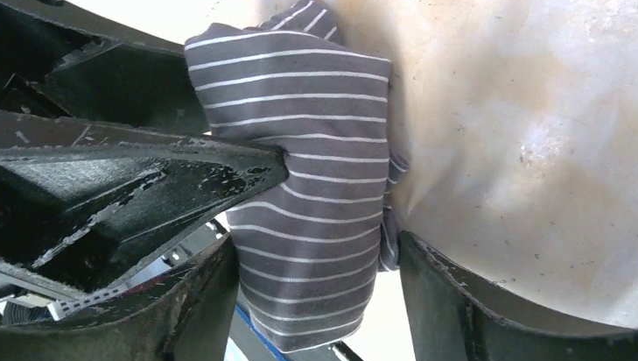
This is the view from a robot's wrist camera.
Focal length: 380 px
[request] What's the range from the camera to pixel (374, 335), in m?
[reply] Roughly 0.190 meters.
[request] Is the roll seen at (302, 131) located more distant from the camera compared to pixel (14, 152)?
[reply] yes
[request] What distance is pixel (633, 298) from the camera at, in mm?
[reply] Looks like 96 millimeters.
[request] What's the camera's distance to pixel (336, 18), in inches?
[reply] Somewhere near 5.3 inches.
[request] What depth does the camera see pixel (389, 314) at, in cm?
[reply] It's 17.5 centimeters away.
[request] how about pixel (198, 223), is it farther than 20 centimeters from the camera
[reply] no
